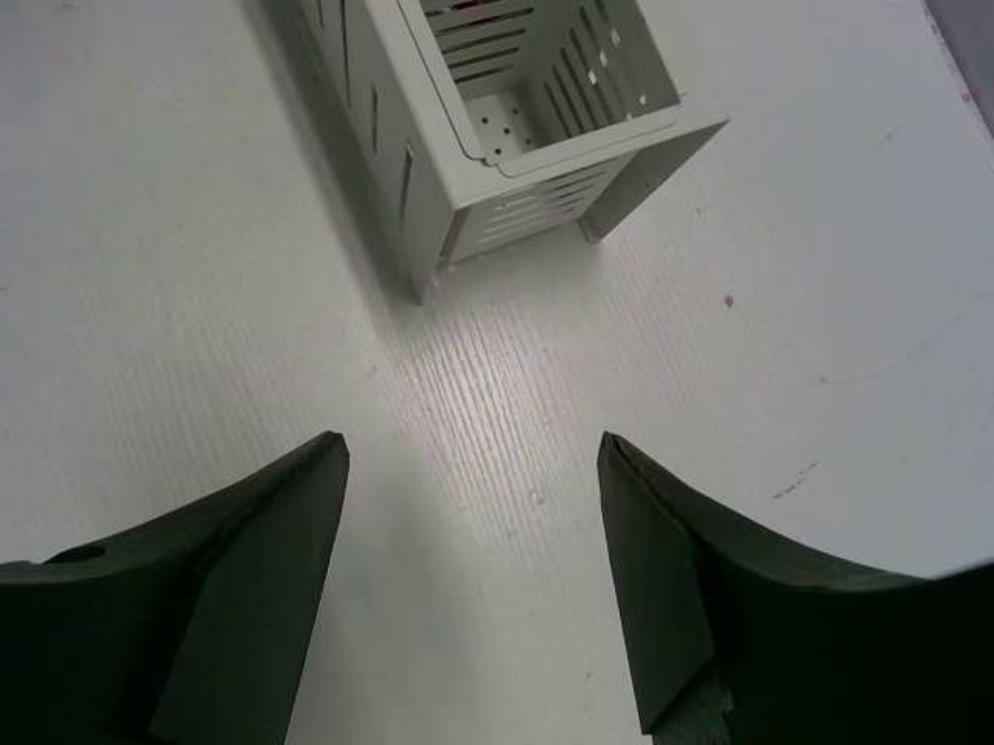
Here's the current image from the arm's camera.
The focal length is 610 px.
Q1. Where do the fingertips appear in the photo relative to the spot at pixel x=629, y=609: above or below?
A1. above

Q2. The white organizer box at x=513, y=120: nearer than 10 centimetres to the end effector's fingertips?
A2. no

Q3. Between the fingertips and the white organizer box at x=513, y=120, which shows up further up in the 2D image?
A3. the white organizer box at x=513, y=120

